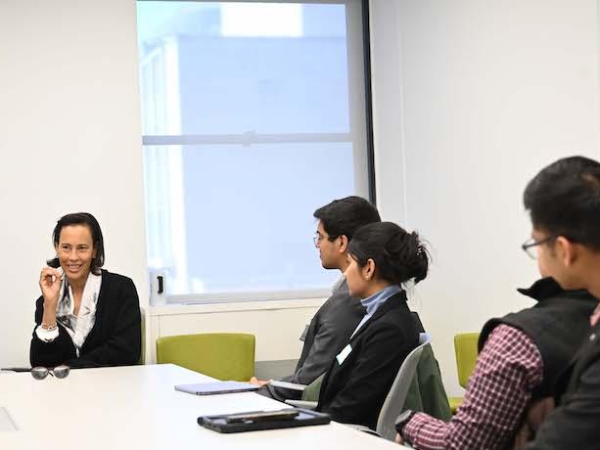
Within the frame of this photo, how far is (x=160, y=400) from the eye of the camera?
134 inches

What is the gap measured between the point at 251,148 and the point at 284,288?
38.4 inches

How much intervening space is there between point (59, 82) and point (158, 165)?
2.78 feet

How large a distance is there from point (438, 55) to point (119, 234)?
2264 millimetres

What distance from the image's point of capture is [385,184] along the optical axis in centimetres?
686

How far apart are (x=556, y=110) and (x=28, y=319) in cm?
331

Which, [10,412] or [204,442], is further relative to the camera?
[10,412]

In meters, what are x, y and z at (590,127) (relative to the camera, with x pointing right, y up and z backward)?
(1.49, 0.50, -5.18)

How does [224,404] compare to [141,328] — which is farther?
[141,328]

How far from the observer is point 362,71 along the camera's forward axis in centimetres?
703

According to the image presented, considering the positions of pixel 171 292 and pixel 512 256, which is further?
pixel 171 292

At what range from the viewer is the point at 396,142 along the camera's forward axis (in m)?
6.65

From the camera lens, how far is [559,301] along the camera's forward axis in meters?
2.32

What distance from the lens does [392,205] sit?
22.2ft

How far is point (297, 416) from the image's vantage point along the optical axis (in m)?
2.73

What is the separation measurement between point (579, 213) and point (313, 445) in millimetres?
877

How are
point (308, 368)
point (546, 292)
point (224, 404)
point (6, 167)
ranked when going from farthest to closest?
point (6, 167) → point (308, 368) → point (224, 404) → point (546, 292)

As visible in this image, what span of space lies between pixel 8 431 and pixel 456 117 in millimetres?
3888

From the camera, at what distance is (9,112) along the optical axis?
241 inches

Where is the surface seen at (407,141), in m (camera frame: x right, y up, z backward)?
(0.70, 0.54, -6.54)

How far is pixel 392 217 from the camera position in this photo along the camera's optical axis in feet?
22.3

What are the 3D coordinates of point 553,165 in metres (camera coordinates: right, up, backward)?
(0.52, 0.12, -2.05)

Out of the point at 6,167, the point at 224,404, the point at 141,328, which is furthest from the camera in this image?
the point at 6,167
